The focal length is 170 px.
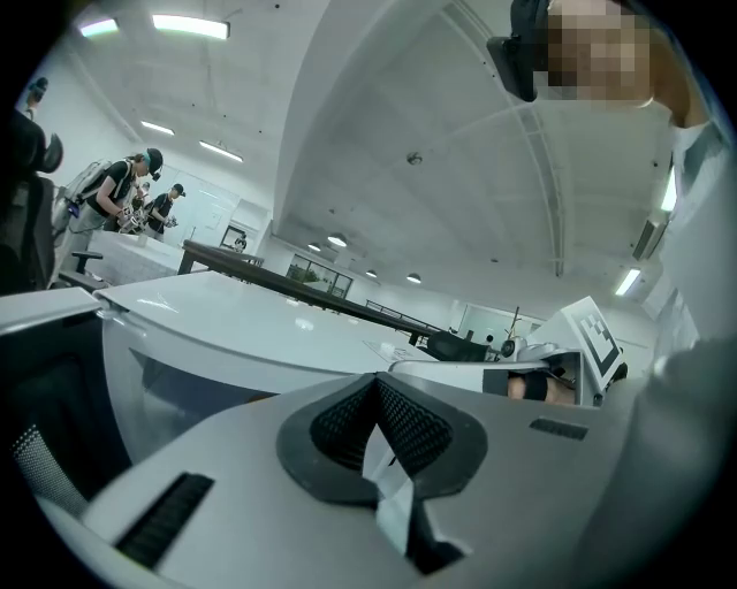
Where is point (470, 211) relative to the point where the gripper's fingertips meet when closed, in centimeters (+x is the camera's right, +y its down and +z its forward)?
(160.7, -134.6, 232.5)

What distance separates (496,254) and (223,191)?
6.45 metres

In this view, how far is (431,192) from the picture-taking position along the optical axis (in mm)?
2411

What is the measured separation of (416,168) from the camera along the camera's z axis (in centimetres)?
209.1

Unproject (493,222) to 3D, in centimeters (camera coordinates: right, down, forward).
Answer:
(203.7, -113.6, 241.8)

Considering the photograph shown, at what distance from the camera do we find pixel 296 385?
111 mm

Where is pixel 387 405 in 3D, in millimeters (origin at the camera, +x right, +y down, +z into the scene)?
(10, 70, 94)

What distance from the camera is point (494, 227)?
98.33 inches

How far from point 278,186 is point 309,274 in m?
3.67

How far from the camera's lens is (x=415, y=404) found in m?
0.07

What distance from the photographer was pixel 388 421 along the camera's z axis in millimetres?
93

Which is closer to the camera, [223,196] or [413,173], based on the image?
[413,173]

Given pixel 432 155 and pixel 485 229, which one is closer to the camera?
pixel 432 155

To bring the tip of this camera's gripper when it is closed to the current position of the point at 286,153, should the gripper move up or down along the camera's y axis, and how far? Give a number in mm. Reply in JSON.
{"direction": "up", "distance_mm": 1500}

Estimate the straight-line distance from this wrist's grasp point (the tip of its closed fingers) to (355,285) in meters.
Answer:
5.95

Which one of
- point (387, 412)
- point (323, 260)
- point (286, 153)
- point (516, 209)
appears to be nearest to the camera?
point (387, 412)

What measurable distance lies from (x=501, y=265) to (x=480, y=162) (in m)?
2.54

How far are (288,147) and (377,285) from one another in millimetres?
4997

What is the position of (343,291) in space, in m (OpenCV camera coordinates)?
(-0.911, 0.020, 5.928)

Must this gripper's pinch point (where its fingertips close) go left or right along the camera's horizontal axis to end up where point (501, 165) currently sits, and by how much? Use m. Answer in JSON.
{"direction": "right", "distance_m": 1.551}

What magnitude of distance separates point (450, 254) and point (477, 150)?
250.3 cm

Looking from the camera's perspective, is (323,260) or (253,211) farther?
(323,260)

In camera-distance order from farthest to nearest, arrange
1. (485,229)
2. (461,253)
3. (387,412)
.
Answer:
(461,253)
(485,229)
(387,412)

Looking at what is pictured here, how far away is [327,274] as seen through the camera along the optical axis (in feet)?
19.08

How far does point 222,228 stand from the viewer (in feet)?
11.20

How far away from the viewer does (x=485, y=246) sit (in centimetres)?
304.0

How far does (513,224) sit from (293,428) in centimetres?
339.8
